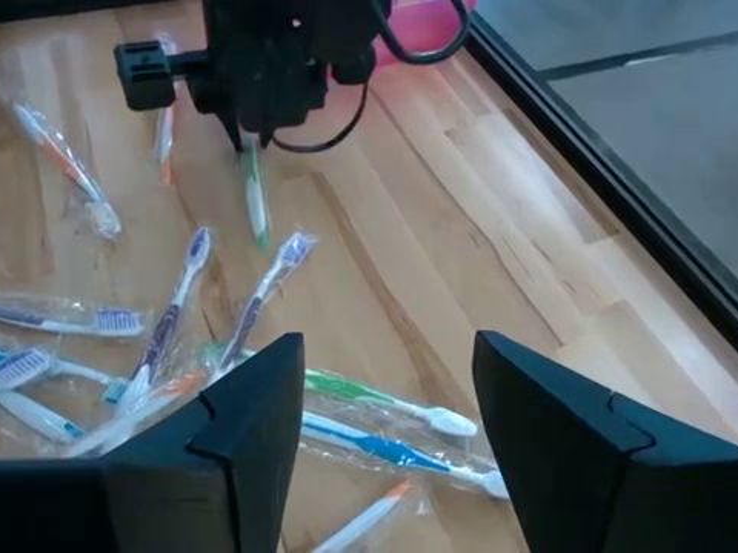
Q: depth from camera for pixel (462, 475)
Use cm.
A: 29.9 cm
Q: Which of pixel (226, 128) and pixel (692, 165) is the camera farther from?
A: pixel (692, 165)
Q: What depth does the camera see pixel (566, 143) at, in cm?
A: 48.4 cm
Q: So how far away from us is pixel (196, 288) in this picture, in cm?
A: 35.4 cm
Q: Could you work out the distance between pixel (704, 367) and pixel (692, 165), in cm?
A: 182.1 cm
Q: please estimate depth for pixel (704, 367)
Use cm.
A: 37.6 cm
